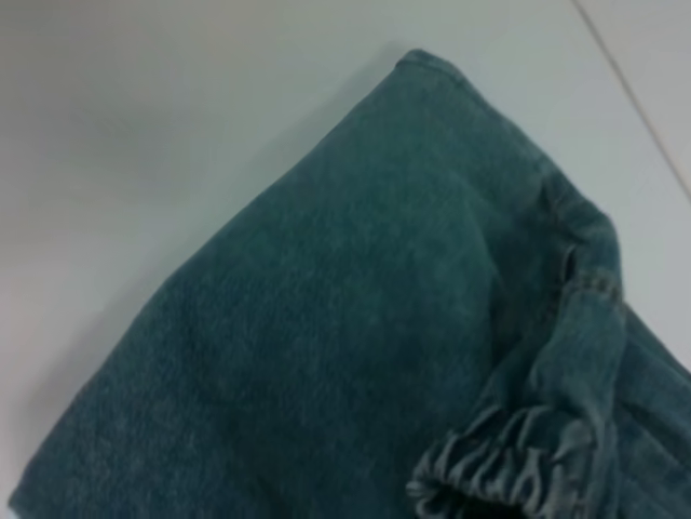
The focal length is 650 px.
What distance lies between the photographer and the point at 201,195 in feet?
0.763

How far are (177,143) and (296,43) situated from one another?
72mm

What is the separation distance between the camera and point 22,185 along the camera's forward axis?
211 millimetres

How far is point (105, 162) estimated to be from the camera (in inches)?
8.82

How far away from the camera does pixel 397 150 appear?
0.243m

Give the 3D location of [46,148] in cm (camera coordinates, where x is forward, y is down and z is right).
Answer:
(21.8, -3.7, -10.1)

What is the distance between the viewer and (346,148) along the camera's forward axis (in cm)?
23.9

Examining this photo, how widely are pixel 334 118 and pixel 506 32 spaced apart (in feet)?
0.377

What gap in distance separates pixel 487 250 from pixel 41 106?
0.537 ft

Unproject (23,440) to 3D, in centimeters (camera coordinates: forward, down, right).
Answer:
(18.7, 5.1, -9.3)

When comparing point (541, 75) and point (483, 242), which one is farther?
point (541, 75)

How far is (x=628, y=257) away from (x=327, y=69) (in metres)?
0.164

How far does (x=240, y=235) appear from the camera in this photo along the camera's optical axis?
21.0 cm

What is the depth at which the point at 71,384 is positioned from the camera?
0.646 ft

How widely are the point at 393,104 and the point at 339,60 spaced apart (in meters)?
0.041

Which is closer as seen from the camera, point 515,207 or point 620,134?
point 515,207

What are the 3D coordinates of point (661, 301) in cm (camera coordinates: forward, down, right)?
(30.9, 1.9, 14.4)

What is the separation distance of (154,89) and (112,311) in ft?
0.281

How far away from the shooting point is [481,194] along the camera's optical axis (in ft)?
0.826

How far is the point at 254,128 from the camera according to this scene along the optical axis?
251mm

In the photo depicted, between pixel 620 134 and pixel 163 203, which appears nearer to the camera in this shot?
pixel 163 203
